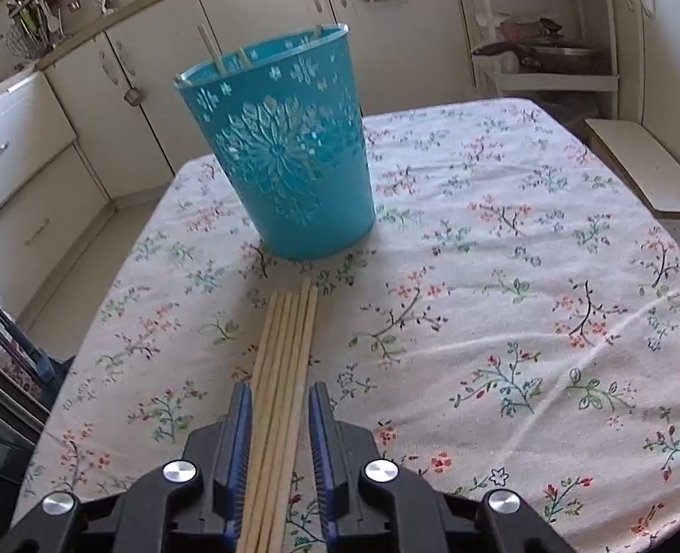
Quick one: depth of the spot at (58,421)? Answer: ~8.9 inches
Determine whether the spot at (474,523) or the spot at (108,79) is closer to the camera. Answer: The spot at (474,523)
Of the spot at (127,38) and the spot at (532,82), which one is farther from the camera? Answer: The spot at (127,38)
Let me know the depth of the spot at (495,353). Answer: ~8.2 inches
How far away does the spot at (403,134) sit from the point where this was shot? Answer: ~17.5 inches
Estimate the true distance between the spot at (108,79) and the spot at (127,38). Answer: ~7.1 inches
